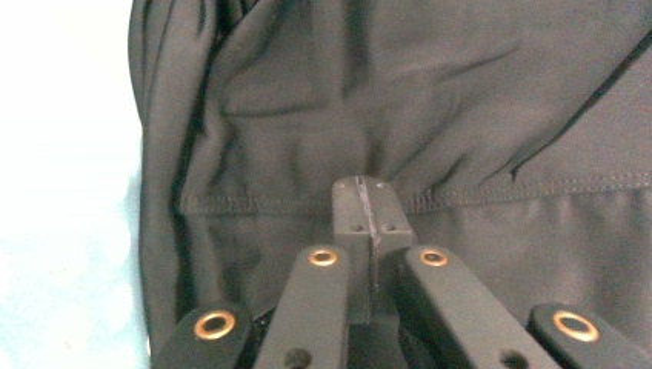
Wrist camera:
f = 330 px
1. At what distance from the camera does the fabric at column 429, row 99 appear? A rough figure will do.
13cm
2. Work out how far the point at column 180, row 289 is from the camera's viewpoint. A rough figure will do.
14cm
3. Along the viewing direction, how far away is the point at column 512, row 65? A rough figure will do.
13cm
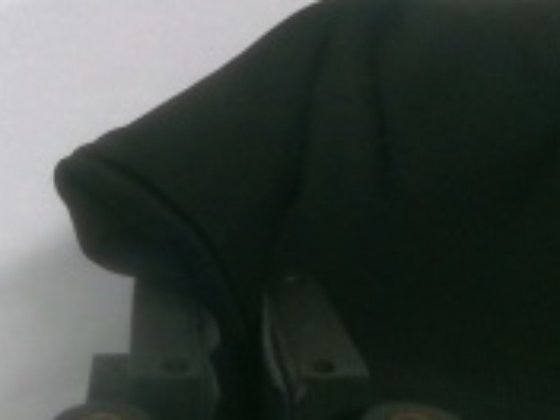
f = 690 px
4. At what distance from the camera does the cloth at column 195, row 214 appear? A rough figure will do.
10cm
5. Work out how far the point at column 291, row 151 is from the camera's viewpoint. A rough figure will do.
13cm
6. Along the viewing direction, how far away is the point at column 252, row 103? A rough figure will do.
13cm
